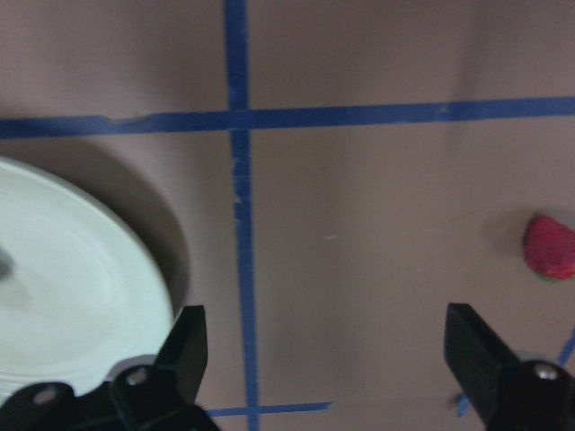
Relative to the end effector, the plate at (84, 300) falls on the left.
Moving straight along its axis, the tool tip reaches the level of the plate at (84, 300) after 3.1 inches.
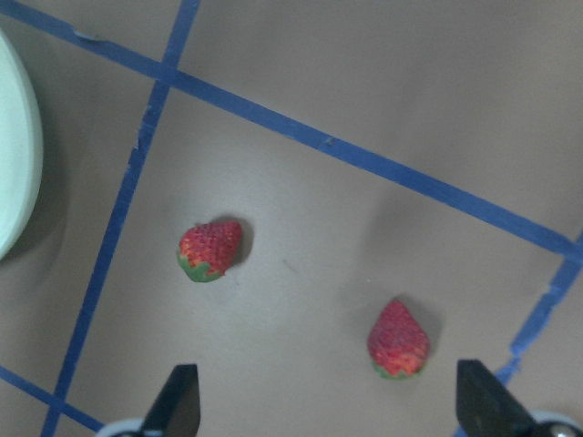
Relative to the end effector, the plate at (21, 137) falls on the left.
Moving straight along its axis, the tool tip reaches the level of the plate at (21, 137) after 3.7 inches.
